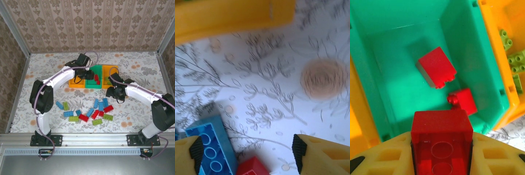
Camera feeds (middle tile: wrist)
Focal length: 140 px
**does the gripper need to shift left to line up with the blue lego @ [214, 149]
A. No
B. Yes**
B

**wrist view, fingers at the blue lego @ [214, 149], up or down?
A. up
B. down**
B

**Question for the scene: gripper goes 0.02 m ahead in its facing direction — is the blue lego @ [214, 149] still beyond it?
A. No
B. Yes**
B

